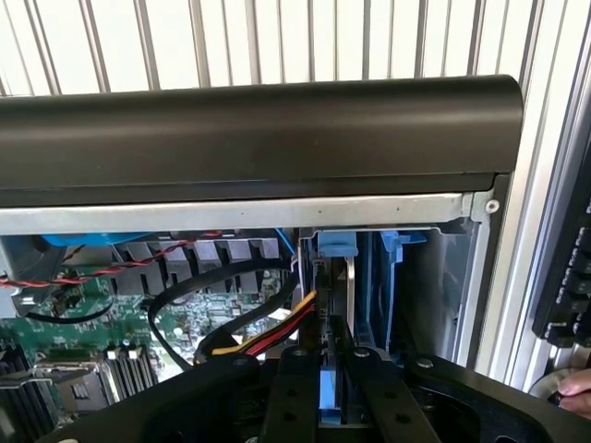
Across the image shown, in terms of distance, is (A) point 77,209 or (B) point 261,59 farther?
(B) point 261,59

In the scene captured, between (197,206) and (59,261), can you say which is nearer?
(197,206)

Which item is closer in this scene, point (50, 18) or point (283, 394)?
point (283, 394)

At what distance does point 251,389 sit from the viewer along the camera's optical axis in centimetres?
10.1

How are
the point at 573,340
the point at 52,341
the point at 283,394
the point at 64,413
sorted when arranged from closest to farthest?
the point at 283,394
the point at 573,340
the point at 52,341
the point at 64,413

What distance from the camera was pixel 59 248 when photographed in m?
0.190

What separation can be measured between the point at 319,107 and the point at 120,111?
6.9 centimetres

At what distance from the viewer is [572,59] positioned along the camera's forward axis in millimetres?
270

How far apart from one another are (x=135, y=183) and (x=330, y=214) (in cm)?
7.1

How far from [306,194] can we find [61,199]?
0.299 ft

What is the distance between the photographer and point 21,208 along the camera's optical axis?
0.449 ft

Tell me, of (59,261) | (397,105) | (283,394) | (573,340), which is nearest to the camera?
(283,394)

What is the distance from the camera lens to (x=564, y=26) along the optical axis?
262 millimetres

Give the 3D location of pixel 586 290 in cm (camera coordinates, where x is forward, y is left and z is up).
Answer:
(29.8, -24.2, -5.4)

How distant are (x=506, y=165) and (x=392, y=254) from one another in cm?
6.6

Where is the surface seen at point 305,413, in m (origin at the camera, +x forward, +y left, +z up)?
(0.079, -0.002, -0.041)

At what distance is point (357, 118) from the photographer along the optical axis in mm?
121

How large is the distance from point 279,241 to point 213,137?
3.91 inches

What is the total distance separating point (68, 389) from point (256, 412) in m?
0.371

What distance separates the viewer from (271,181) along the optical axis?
0.128 m

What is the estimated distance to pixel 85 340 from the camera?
354 mm

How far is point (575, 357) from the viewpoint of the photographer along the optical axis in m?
0.372

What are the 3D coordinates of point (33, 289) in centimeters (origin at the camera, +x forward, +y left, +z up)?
(16.8, 12.2, -3.0)
